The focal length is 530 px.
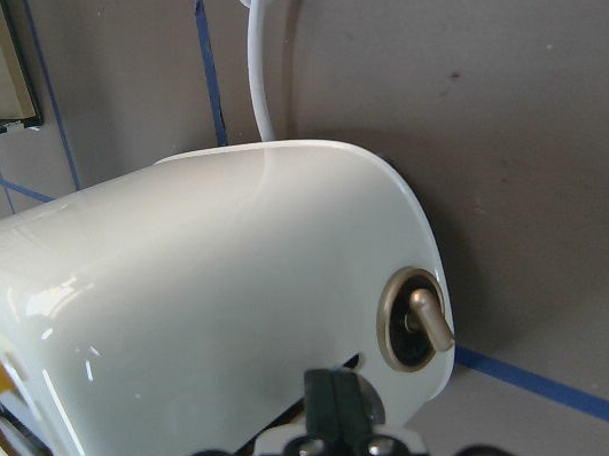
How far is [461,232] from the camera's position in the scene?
22.6 centimetres

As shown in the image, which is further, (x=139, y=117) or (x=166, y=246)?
(x=139, y=117)

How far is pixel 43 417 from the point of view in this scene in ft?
0.49

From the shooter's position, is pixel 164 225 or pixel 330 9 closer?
pixel 164 225

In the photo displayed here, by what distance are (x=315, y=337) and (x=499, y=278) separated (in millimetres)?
91

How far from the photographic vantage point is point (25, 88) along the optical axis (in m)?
0.49

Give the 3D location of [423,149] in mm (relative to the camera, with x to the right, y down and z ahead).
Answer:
(50, -33, 224)

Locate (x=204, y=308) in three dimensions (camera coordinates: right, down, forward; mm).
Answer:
(-29, 24, 155)

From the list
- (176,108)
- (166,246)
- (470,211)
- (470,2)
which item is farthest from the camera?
(176,108)

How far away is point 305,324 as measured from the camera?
0.569 ft

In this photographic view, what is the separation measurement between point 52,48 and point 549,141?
1.316ft

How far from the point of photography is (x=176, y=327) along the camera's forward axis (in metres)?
0.15

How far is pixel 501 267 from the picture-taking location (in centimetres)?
22.0

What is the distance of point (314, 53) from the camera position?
244mm

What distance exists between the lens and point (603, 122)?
173 millimetres

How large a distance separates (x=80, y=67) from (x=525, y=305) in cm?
36.3

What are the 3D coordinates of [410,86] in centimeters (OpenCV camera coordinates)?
(4.3, -5.8, 21.7)

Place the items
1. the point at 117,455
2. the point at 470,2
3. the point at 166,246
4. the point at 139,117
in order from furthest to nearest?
the point at 139,117 > the point at 470,2 > the point at 166,246 > the point at 117,455

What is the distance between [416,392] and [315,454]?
0.11 m

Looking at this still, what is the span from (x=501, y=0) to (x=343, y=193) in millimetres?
85

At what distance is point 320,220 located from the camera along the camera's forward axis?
19.0 cm

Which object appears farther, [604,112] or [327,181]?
[327,181]

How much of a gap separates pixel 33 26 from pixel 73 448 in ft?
1.36
